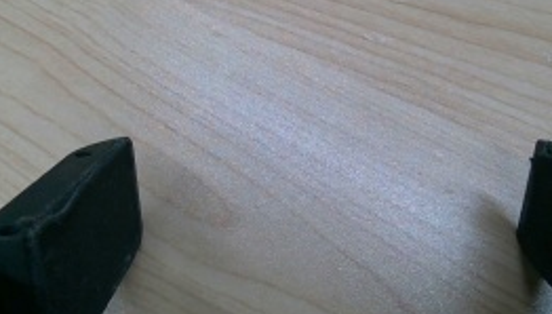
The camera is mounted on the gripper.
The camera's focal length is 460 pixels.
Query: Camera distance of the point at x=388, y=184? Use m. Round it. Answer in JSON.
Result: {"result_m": 0.10}
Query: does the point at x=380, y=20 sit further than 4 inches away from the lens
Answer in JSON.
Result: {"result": true}
